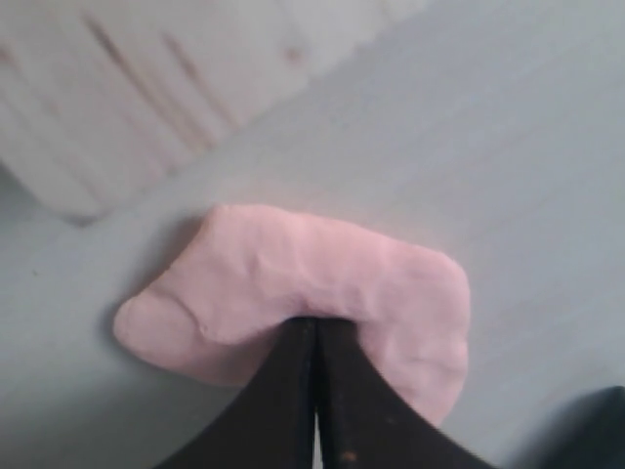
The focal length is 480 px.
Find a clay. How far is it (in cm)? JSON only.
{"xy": [261, 266], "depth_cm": 9.6}
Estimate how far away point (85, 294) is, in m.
0.105
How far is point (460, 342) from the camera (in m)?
0.113
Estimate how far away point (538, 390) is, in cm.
12.9
